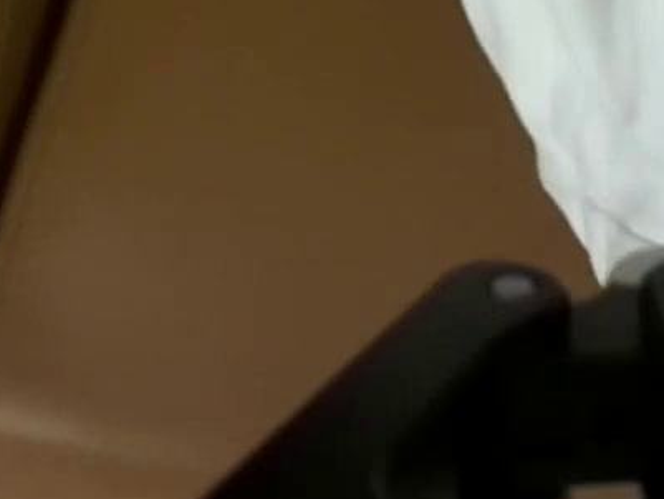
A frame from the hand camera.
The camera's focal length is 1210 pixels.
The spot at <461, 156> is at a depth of 491 millimetres.
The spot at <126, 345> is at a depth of 517 millimetres.
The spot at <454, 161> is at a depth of 492 millimetres.
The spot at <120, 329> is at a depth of 517 millimetres.
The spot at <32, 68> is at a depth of 530 millimetres.
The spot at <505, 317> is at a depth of 119 millimetres.
